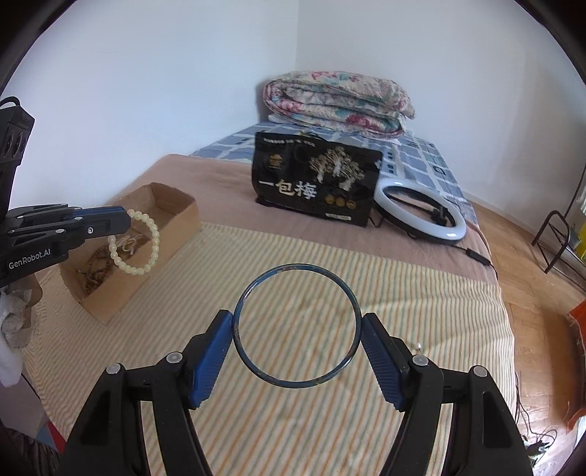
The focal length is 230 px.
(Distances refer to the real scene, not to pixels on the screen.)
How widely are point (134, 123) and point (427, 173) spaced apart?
103.0 centimetres

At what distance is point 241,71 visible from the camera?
0.766 metres

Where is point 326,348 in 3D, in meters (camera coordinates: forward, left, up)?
(0.245, -0.037, -0.109)

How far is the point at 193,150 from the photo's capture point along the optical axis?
74.4 centimetres

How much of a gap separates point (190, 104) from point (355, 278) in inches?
31.59

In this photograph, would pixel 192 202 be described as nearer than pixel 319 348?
No

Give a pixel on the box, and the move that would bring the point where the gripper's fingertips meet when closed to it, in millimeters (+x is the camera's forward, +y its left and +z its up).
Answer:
(176, 220), offset (182, 183, 89)

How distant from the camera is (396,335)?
0.256 meters

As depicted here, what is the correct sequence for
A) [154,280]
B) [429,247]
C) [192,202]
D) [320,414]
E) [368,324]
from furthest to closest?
[429,247]
[192,202]
[154,280]
[320,414]
[368,324]

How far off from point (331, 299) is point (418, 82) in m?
1.508

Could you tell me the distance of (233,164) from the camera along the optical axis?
58.3 cm

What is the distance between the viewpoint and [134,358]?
0.211 metres

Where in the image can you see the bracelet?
(141, 269)

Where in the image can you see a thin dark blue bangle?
(297,269)

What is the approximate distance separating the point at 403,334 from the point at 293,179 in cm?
31.6

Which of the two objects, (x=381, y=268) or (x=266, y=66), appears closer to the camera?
(x=381, y=268)

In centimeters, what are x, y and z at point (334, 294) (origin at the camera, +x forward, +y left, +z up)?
(30.0, -5.5, -5.4)

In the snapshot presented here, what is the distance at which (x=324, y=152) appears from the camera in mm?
355

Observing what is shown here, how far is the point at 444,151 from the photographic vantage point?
1184 millimetres

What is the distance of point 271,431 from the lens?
175 millimetres

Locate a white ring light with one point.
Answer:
(421, 212)
